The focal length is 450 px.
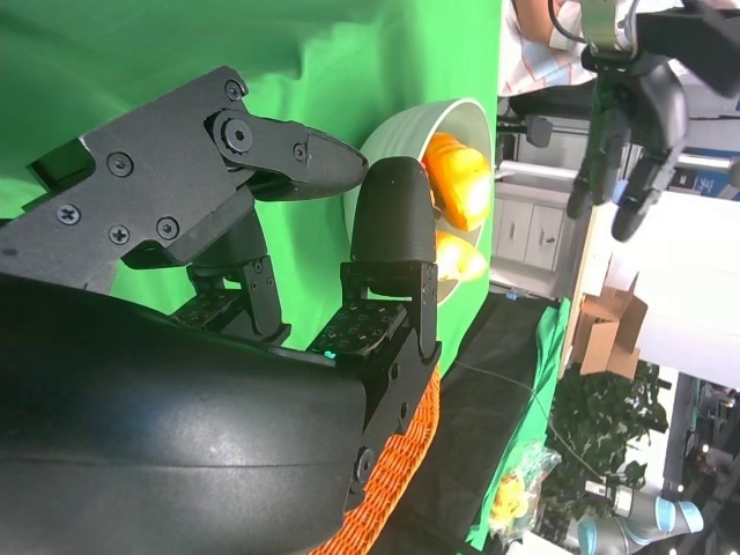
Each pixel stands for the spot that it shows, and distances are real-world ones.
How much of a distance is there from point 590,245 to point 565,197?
313 mm

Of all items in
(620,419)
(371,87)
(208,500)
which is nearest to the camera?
(208,500)

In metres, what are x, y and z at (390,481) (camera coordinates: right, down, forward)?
(0.017, 0.240, 0.523)

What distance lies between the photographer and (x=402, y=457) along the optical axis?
1.800 feet

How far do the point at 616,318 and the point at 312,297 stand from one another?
249.4cm

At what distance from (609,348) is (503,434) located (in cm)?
177.3

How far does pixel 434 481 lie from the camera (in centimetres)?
102.1

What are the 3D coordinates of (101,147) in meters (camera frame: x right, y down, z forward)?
(-0.051, -0.024, 0.082)

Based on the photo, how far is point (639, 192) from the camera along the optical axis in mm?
447

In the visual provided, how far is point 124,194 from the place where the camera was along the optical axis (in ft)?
0.278

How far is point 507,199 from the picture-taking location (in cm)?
254.3

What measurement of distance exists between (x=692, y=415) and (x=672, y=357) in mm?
2755

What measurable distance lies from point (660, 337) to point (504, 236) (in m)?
1.148

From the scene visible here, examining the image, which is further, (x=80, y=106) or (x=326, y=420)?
(x=80, y=106)

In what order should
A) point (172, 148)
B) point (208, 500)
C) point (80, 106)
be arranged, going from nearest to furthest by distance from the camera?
point (208, 500)
point (172, 148)
point (80, 106)

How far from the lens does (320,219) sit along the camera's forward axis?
385mm

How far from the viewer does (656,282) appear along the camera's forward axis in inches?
101.31

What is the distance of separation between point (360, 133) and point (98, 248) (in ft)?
1.095

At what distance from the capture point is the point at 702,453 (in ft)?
15.399

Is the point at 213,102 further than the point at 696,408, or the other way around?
the point at 696,408

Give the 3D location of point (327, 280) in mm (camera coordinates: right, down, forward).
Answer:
(-44, 3, 415)

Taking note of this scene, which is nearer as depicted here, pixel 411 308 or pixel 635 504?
pixel 411 308

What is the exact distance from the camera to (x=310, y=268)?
39.1 cm
